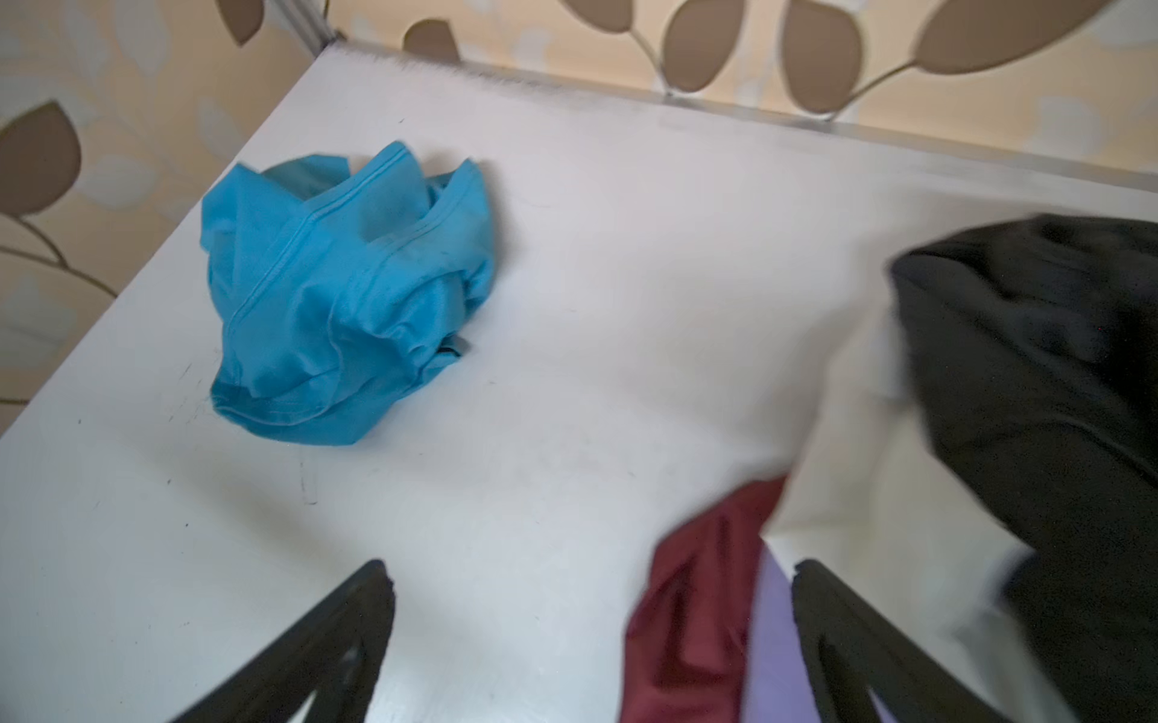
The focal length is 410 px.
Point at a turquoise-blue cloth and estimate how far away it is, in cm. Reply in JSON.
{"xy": [344, 294], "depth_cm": 30.1}
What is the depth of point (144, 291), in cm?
43.0
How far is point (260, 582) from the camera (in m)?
0.301
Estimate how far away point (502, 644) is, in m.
0.264
